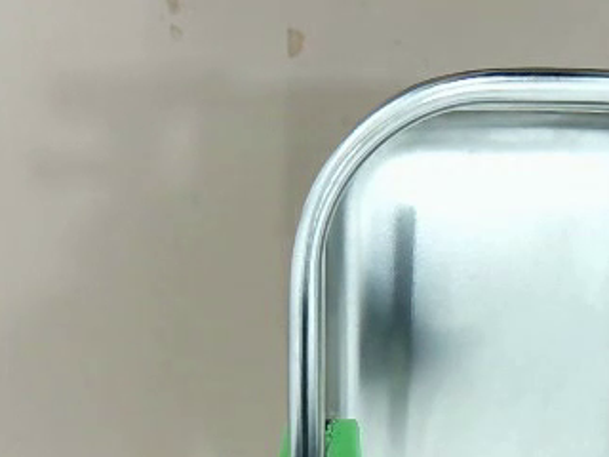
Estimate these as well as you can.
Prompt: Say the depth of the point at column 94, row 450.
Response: About 32.3 centimetres

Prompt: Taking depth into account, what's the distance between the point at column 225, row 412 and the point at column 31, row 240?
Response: About 12.5 centimetres

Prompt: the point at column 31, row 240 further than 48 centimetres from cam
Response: No

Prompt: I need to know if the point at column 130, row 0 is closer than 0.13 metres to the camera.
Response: No

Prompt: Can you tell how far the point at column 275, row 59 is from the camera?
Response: About 30.7 centimetres

